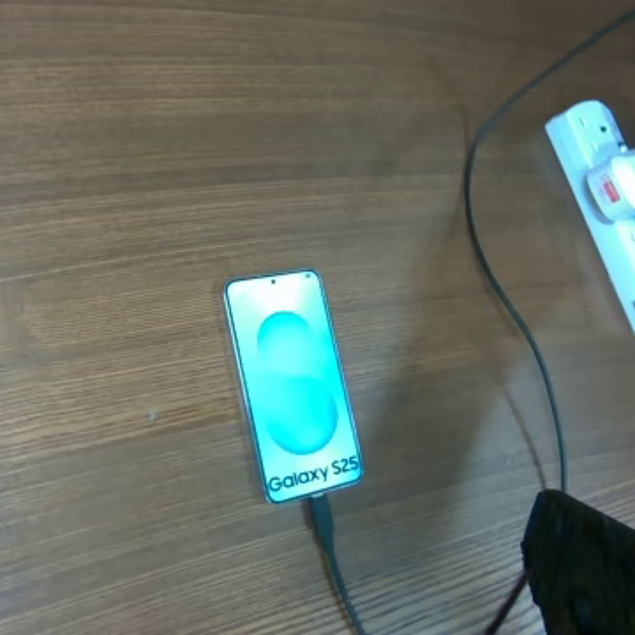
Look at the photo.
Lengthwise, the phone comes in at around 14.5 cm.
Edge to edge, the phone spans 7.0 cm.
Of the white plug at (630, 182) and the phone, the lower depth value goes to the phone.
